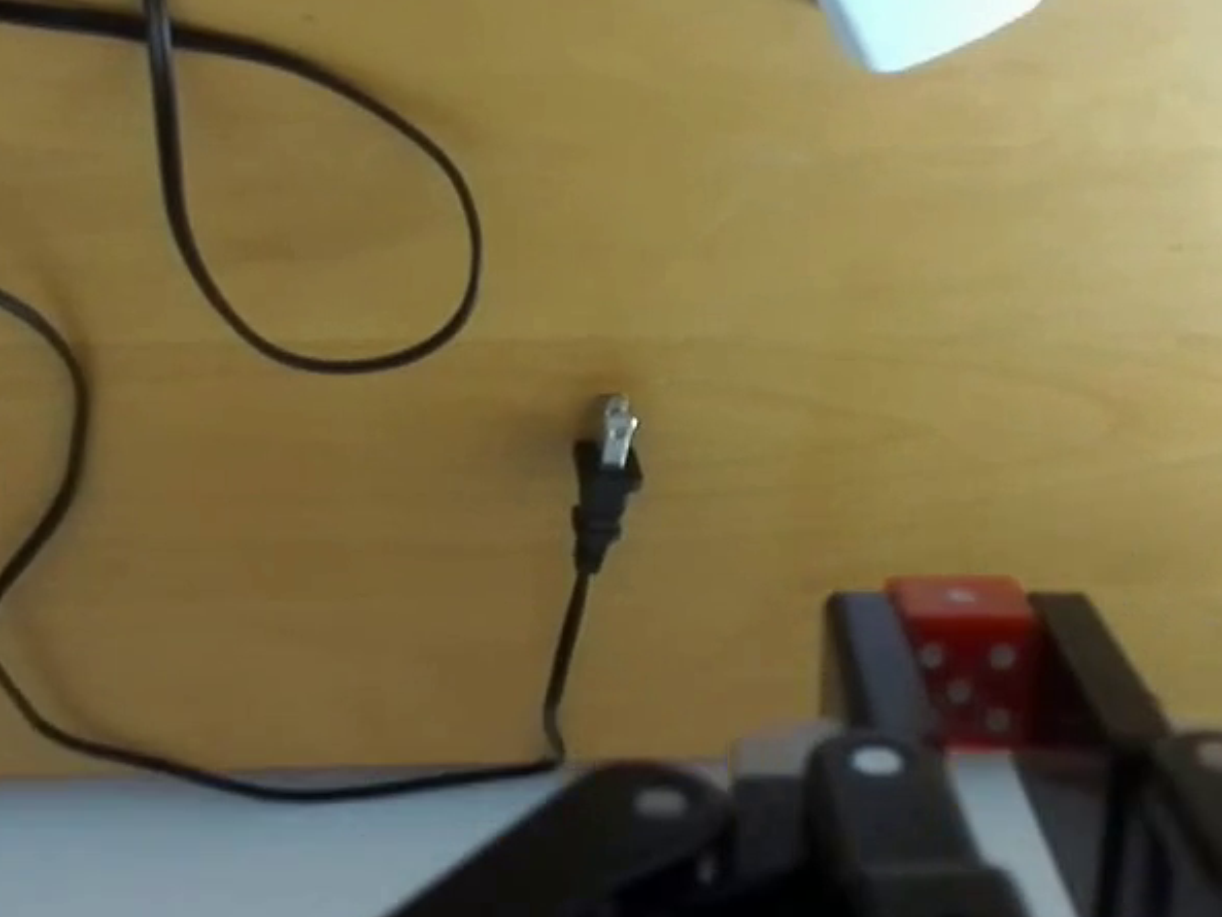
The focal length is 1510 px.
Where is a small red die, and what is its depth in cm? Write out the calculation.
Location: (967, 619)
Opposite edges: (963, 578), (963, 746)
Span in the image = 746 - 578 = 168 px
Physical span ≈ 1.8 cm
Depth = focal length * physical span / span in the image = 1510 * 1.8 / 168 = 16.2 cm
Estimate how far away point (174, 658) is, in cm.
52.2
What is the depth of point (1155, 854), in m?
0.119
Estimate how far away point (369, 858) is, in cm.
57.3
